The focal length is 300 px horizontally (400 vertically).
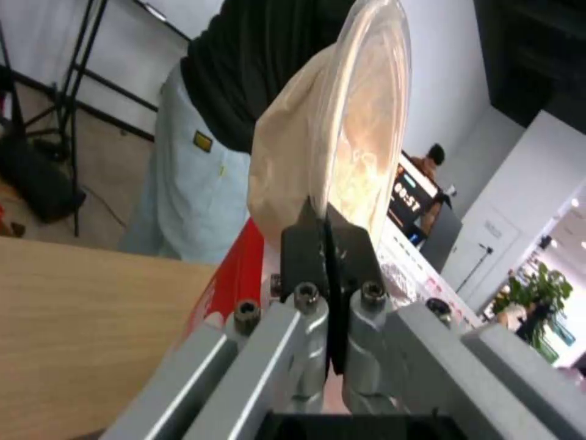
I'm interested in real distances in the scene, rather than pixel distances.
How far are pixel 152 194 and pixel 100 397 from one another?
2.184ft

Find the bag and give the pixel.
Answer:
(231, 282)

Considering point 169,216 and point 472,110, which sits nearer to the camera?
point 169,216

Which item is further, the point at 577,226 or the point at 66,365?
the point at 577,226

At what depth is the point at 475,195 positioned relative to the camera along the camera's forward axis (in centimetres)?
495.3

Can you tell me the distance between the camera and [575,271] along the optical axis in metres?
4.229

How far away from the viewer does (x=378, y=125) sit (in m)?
0.215

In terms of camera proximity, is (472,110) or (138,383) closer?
(138,383)

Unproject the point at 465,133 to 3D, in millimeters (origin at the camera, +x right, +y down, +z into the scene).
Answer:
(2951, -1136, 5026)

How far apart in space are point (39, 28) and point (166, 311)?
7.571 feet

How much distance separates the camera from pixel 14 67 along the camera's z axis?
77.37 inches

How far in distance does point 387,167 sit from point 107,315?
42.8cm

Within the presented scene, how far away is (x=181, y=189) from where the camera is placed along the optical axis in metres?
0.846

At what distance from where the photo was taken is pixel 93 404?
35.3 cm

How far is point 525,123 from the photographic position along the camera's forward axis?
4.684 metres

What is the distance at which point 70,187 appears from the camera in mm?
1552

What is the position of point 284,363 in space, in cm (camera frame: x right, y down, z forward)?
(-0.2, 2.7, 7.6)

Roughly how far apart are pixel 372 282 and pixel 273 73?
0.735m
